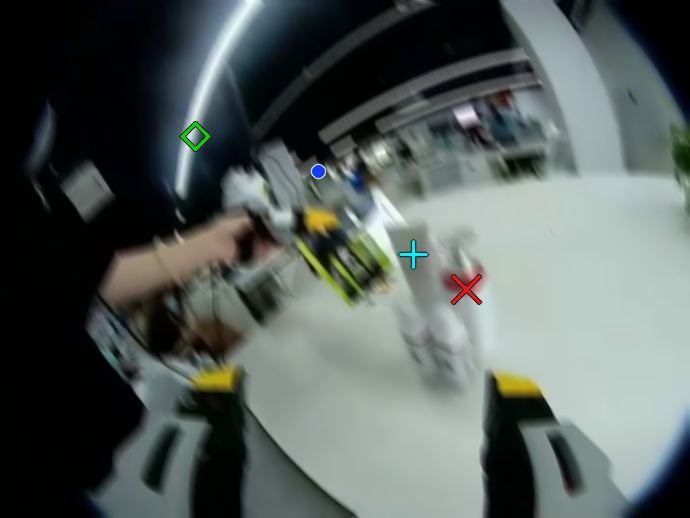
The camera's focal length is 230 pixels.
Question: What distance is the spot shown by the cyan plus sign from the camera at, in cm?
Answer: ~22.6 centimeters

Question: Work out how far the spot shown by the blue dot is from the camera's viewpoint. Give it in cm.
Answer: ~540.0 centimeters

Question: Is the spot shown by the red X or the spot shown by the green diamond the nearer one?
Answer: the spot shown by the red X

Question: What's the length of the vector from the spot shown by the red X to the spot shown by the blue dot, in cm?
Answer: ~588.2 centimeters

